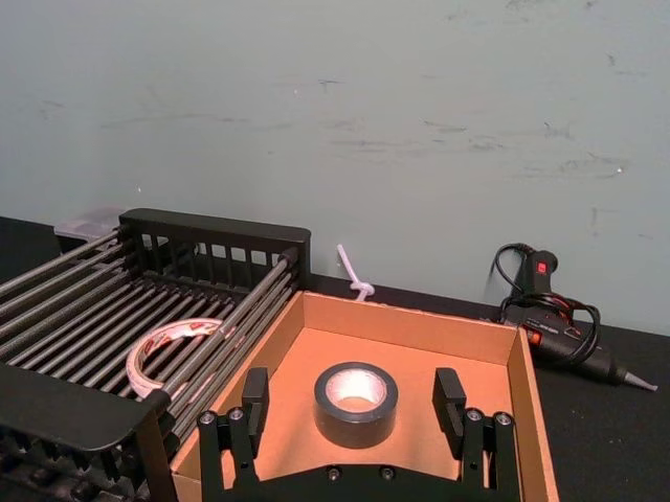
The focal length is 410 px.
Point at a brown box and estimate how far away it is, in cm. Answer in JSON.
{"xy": [319, 332], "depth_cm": 39.7}
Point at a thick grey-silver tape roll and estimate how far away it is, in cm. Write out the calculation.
Location: (354, 392)
Edges: (355, 362), (355, 448)
Size in the image = 448 − 362 = 86 px
Physical size ≈ 6.2 cm
Depth = focal length × physical size ÷ size in the image = 410 × 6.2 ÷ 86 = 29.6 cm
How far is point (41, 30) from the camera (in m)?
0.512
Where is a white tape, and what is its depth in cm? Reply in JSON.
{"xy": [201, 326], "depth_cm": 36.6}
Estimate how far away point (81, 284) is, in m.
0.391
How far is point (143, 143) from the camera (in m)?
0.528
